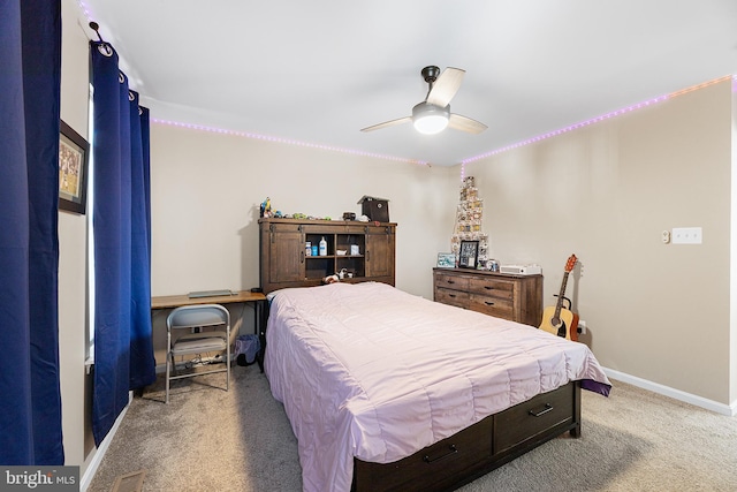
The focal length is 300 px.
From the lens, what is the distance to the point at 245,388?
2.62m

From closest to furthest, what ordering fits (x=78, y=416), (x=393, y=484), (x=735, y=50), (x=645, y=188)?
1. (x=393, y=484)
2. (x=78, y=416)
3. (x=735, y=50)
4. (x=645, y=188)

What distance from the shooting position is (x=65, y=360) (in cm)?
141

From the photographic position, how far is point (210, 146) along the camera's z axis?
323 cm

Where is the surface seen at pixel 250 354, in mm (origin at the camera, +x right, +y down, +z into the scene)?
(-1233, 1131, 3133)

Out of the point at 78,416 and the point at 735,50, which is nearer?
the point at 78,416

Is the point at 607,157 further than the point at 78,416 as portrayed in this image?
Yes

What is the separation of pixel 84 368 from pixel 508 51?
125 inches

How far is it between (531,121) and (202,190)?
3.51 m

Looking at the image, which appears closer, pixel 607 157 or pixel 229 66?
pixel 229 66

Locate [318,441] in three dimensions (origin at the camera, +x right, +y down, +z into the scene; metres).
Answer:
(-0.23, 0.90, 1.38)

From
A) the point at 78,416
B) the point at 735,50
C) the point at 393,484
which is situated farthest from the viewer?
the point at 735,50

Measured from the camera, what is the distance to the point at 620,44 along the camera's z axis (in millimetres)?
1891

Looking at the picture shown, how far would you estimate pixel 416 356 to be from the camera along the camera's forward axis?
155 centimetres

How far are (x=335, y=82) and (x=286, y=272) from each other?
1.95 m

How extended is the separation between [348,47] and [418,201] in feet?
9.14

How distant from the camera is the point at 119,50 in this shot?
1969mm

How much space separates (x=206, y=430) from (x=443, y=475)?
1.59 meters

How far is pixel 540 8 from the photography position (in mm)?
1595

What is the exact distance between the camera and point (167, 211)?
10.1 feet

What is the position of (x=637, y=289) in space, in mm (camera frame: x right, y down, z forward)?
(2441, 397, 2723)

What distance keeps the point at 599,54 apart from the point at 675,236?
165 cm

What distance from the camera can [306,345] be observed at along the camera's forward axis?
5.98 ft
